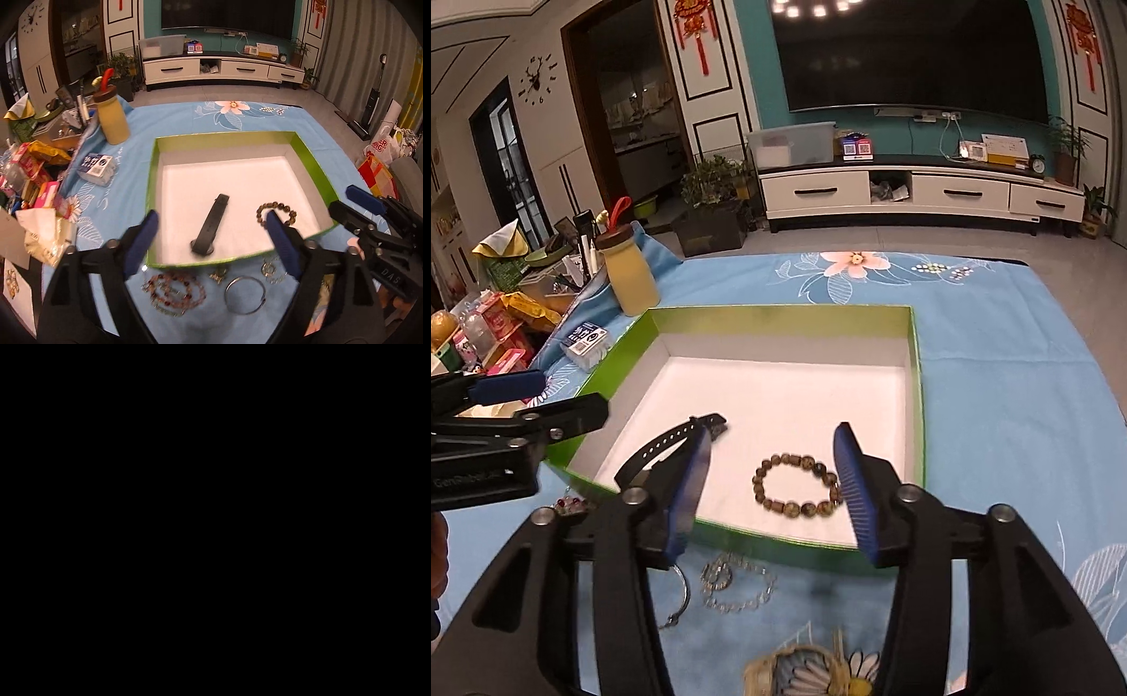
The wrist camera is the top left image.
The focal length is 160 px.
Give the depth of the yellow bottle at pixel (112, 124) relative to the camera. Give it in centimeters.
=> Approximately 32.4 centimeters
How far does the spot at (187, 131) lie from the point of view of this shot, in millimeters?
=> Approximately 400 millimeters
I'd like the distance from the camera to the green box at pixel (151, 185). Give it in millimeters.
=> Approximately 214 millimeters
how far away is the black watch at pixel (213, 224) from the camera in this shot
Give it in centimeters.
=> Approximately 21.4 centimeters
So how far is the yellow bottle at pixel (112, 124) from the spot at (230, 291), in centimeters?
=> Approximately 40.5 centimeters
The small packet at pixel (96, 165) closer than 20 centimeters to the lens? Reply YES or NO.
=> NO
